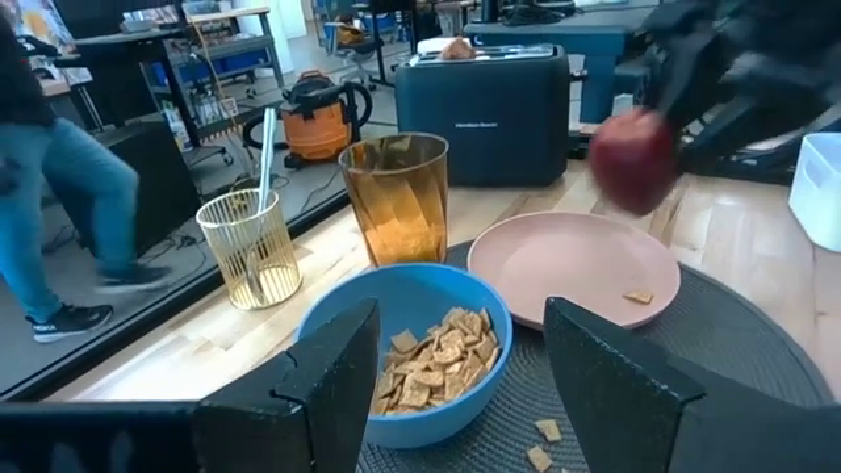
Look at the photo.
<question>camera frame: the location of the amber tumbler at (413, 197) relative to the bowl at (418, 289), as left/right, up/down, forward/back distances?</question>
<answer>Left: 0 centimeters, up: 7 centimeters, back: 3 centimeters.</answer>
<question>Based on the image, is the amber tumbler more than 10 centimeters across? Reply YES or NO.</question>
<answer>NO.</answer>
